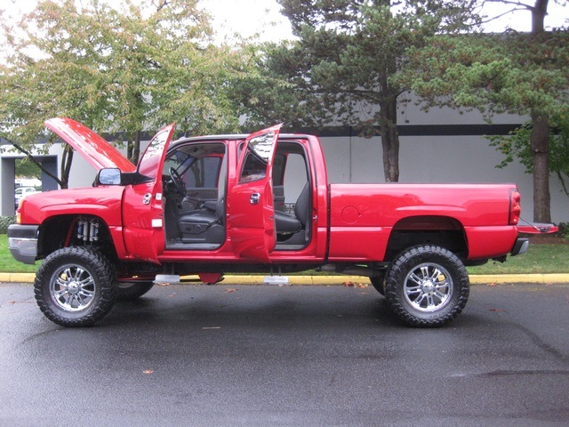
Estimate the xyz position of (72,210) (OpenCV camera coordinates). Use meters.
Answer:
(-2.30, -0.03, 6.13)

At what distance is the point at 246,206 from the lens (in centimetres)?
586

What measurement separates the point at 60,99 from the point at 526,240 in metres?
9.36

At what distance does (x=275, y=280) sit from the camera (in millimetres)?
6238

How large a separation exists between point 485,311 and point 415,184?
80.9 inches

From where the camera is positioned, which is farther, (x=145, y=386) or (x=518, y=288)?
(x=518, y=288)

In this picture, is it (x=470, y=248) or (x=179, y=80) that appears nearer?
(x=470, y=248)

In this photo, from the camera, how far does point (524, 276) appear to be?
897cm

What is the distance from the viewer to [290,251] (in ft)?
20.4

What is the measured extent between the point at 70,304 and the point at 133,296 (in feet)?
4.88

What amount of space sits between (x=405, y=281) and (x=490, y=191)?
52.7 inches

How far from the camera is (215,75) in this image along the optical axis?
1189 cm

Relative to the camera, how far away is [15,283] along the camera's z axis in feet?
29.8

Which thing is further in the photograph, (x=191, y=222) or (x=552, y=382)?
(x=191, y=222)

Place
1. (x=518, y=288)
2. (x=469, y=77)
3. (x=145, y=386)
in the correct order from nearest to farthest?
(x=145, y=386) → (x=518, y=288) → (x=469, y=77)

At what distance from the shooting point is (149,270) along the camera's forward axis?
21.5ft

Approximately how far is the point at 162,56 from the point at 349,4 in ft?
15.8

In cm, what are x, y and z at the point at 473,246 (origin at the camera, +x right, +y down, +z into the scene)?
(205, 36, 613)

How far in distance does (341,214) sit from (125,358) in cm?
261

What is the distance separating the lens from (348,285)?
29.0 ft

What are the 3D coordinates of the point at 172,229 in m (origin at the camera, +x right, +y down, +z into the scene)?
(-1.32, 0.18, 6.60)

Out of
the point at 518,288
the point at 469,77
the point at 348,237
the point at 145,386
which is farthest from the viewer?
the point at 469,77

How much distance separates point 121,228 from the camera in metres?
6.07
